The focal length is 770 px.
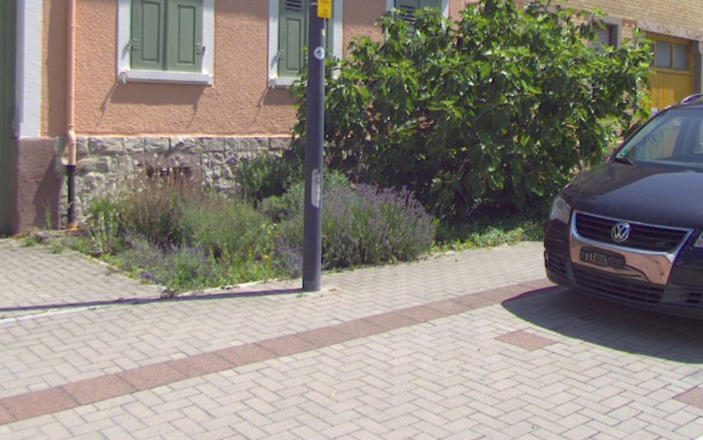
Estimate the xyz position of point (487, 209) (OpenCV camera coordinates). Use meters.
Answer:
(1.67, -0.13, 9.50)

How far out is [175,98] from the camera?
933 centimetres

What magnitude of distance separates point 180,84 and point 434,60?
3.17 metres

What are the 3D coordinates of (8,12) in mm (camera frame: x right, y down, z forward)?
(-3740, -2162, 8120)

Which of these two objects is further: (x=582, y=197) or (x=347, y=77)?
(x=347, y=77)

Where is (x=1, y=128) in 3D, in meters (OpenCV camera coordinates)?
(-3.81, -0.95, 8.26)

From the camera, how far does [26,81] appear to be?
812 cm

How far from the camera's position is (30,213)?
8335 mm

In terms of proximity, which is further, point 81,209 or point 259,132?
point 259,132

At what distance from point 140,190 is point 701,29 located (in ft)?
48.4

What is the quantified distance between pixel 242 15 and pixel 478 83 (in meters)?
3.21

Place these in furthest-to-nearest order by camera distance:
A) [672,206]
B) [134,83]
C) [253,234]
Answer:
[134,83], [253,234], [672,206]

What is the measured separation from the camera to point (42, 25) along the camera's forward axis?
818cm

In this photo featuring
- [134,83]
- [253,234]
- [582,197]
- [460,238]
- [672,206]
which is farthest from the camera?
[134,83]

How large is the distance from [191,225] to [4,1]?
3.33 metres

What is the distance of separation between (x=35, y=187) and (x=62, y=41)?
1.58 metres

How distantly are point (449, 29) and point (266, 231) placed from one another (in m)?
4.17

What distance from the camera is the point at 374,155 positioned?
30.2 feet

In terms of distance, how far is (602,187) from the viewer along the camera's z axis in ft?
18.9

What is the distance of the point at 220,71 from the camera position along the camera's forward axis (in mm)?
9686

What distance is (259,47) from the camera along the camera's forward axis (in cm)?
1001

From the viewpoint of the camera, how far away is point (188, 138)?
31.1 ft
